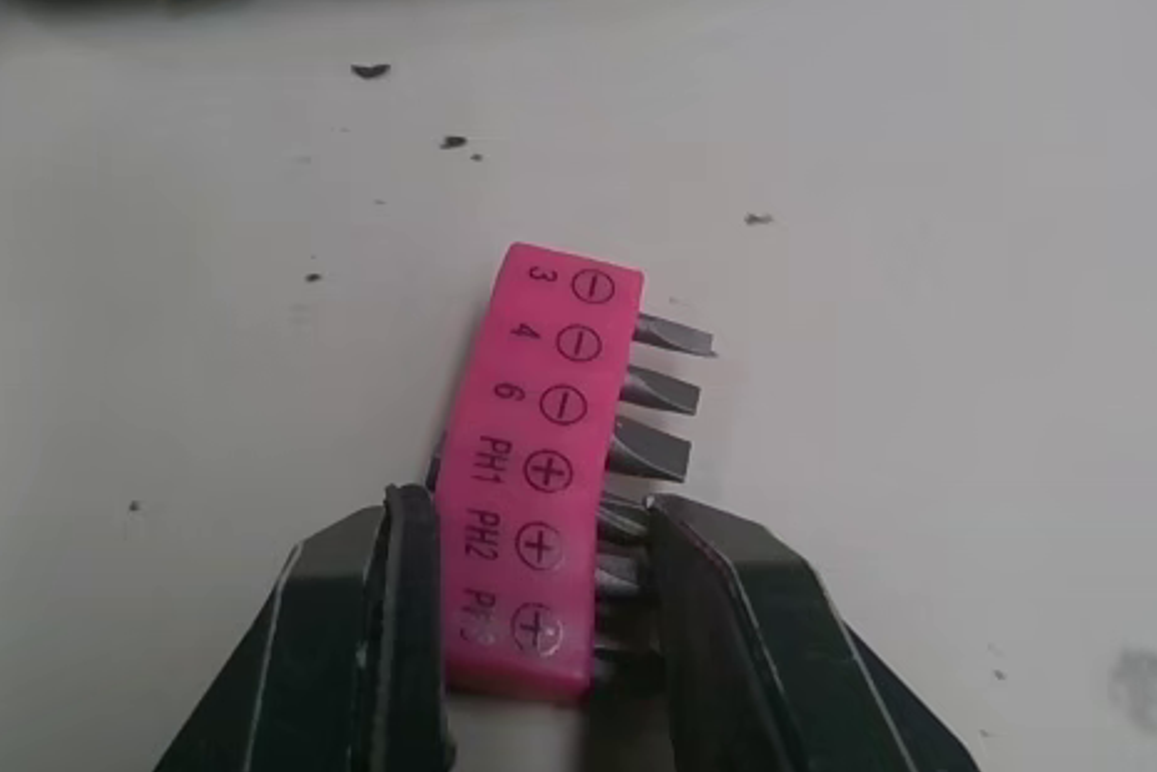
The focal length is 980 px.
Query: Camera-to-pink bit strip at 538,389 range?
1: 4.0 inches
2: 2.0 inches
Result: 1
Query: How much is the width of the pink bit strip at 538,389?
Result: 0.6 inches
